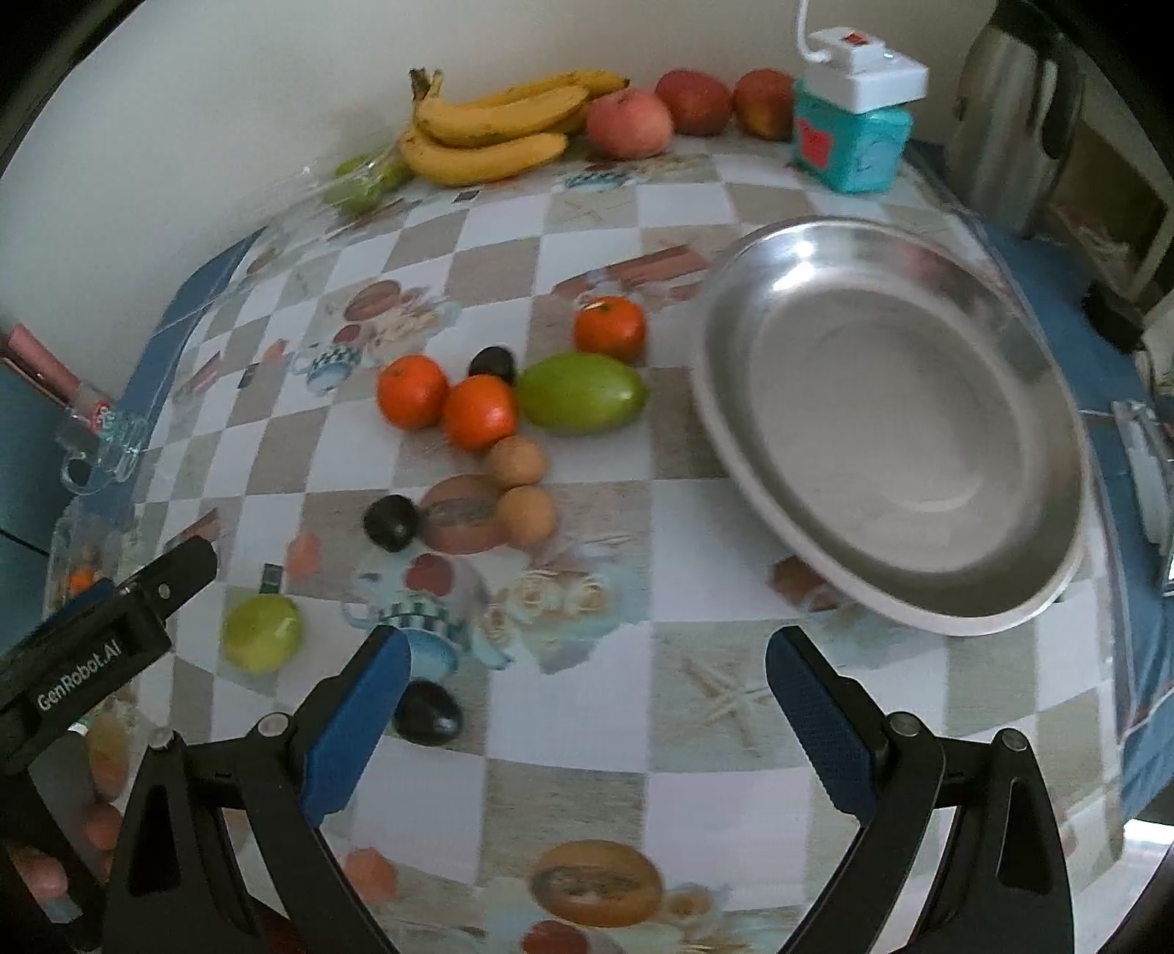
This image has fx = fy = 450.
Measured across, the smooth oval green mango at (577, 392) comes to 4 centimetres.
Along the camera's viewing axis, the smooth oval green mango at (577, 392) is 19 centimetres out.
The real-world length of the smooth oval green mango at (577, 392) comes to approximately 6 centimetres.
